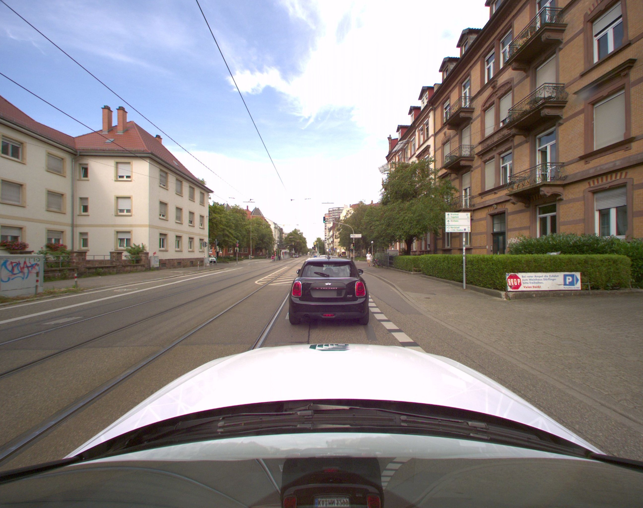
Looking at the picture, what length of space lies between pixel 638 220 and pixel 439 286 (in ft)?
23.3

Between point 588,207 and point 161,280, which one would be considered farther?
point 161,280

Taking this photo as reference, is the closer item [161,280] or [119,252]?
[161,280]

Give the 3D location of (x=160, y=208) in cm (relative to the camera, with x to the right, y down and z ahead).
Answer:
(-1587, -417, 2308)

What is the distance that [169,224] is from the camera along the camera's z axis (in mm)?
24282

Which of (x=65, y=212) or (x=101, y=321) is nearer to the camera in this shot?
(x=101, y=321)

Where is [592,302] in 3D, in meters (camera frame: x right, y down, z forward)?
(7.23, 1.35, 6.53)

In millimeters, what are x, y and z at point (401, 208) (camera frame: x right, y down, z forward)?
(5572, -3175, 17681)

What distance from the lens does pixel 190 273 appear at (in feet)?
69.2

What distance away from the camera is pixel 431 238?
23.4m

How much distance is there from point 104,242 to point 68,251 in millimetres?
4196

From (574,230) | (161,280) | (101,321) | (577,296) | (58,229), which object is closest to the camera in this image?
(101,321)

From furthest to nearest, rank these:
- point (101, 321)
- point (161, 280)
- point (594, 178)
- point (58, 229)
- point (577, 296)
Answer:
point (58, 229)
point (161, 280)
point (594, 178)
point (577, 296)
point (101, 321)

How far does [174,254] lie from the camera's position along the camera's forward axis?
2504 cm

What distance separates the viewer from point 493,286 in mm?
8030

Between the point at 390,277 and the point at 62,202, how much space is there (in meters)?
26.6

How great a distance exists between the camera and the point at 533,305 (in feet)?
21.6

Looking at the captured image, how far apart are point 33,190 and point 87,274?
8868 mm

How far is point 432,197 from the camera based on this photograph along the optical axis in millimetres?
16645

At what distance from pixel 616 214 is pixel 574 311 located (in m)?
7.42

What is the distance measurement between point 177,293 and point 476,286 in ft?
37.6

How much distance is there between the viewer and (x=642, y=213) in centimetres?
855

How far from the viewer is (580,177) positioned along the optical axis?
1035cm
